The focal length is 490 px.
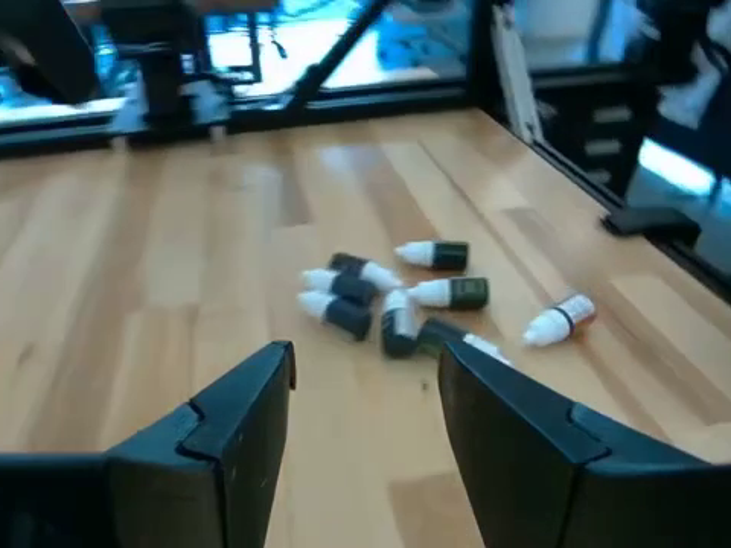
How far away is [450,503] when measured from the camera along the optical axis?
0.689ft

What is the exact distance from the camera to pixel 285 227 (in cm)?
38.9

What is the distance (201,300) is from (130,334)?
0.05m

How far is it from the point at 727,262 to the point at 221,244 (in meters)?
0.35

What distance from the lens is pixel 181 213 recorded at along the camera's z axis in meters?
0.41

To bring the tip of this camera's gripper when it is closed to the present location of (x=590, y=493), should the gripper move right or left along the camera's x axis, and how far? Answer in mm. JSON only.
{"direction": "right", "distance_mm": 24}

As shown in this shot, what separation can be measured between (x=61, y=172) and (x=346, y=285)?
1.192ft

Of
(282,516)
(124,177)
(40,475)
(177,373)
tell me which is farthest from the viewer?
(124,177)

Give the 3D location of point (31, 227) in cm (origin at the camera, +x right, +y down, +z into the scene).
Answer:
(-28.4, -4.0, 39.3)

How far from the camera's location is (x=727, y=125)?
197.6 centimetres

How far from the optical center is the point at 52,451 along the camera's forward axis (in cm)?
22.4

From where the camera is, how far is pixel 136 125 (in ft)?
1.70

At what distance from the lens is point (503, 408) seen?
2.97 inches

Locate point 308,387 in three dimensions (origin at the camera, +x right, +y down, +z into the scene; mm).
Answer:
(-31, 60, 259)

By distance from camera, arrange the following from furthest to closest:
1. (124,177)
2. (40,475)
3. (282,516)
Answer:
1. (124,177)
2. (282,516)
3. (40,475)

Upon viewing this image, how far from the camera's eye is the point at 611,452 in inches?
2.40

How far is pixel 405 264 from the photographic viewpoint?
0.35m

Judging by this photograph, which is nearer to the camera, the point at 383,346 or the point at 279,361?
the point at 279,361

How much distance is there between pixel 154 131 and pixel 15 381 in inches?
13.30

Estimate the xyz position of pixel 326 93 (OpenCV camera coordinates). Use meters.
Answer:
(-0.048, -0.216, 0.591)

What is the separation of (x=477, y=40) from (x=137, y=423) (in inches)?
20.63

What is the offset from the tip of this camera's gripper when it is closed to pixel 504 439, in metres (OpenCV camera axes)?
(0.020, 0.005, -0.034)

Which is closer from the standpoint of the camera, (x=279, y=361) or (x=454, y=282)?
(x=279, y=361)

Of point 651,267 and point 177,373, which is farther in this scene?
point 651,267

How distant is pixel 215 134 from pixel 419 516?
1.483ft

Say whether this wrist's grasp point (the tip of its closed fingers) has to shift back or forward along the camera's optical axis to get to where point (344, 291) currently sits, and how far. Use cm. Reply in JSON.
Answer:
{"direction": "forward", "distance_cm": 19.3}

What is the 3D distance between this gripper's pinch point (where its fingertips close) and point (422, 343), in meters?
0.17
